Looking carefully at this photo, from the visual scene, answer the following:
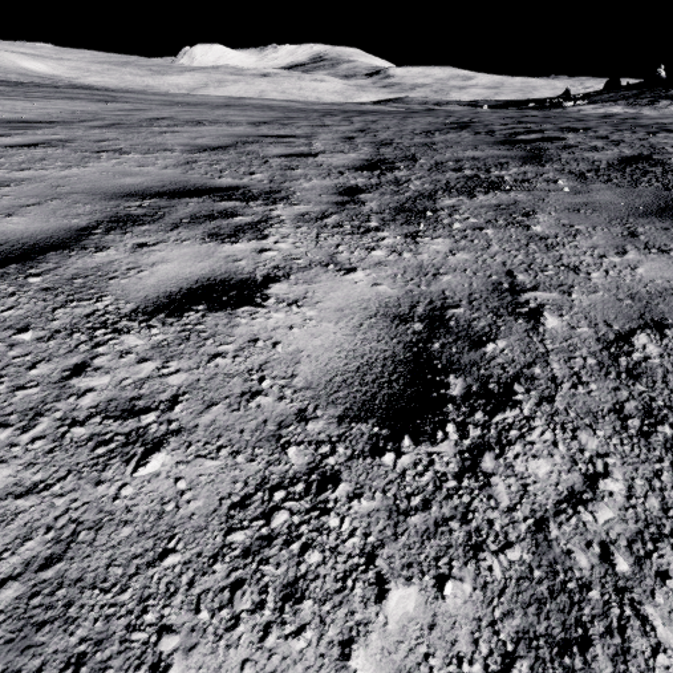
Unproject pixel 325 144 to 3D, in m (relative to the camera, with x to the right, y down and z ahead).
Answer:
(-0.19, -2.94, 6.63)

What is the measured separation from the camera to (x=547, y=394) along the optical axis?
1.58m

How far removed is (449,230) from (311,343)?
1753mm

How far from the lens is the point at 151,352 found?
1.58 meters

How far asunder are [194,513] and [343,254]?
1.84 meters

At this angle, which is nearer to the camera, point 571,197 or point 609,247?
point 609,247

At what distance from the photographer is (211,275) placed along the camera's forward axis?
2.17 metres

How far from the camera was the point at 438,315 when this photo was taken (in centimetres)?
206

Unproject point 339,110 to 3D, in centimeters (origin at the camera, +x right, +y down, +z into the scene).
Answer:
(3, -801, 1549)

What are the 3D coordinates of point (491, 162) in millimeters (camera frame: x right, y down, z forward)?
(1865, -2107, 5412)

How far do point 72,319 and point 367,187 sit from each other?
3.08 metres

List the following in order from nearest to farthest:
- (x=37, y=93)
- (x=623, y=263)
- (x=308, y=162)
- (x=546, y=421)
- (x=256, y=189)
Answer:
(x=546, y=421) < (x=623, y=263) < (x=256, y=189) < (x=308, y=162) < (x=37, y=93)

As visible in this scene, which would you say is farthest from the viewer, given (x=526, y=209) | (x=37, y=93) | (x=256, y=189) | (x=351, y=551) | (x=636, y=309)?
(x=37, y=93)

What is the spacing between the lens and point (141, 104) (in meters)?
12.1

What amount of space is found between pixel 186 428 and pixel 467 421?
922 mm

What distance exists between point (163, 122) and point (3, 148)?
3.84 m

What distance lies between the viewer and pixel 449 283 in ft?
7.70

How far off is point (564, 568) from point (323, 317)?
4.10 ft

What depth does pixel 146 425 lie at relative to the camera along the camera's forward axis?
49.9 inches

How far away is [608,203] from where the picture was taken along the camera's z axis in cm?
364

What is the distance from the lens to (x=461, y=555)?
105 cm

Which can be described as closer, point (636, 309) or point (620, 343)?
point (620, 343)

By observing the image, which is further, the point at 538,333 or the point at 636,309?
the point at 636,309
